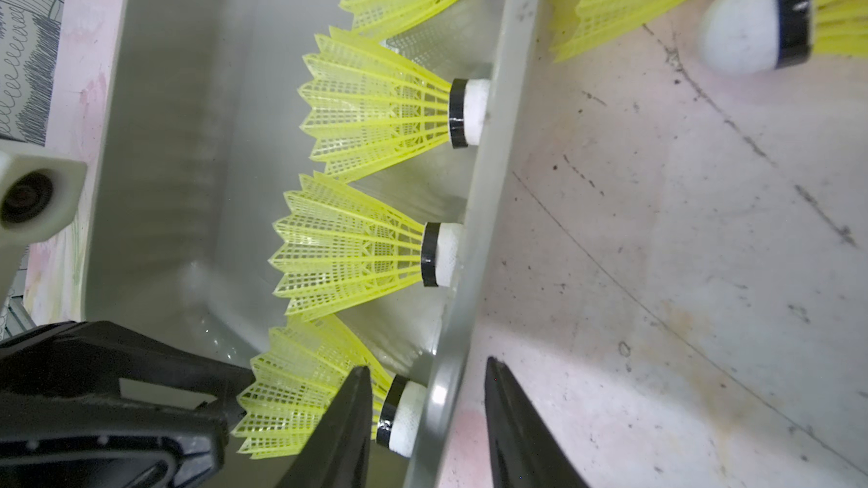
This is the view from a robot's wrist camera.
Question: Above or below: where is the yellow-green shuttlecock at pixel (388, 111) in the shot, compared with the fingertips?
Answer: above

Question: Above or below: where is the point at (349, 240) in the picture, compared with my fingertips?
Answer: above

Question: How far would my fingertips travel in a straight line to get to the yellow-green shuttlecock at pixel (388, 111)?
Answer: 89 millimetres

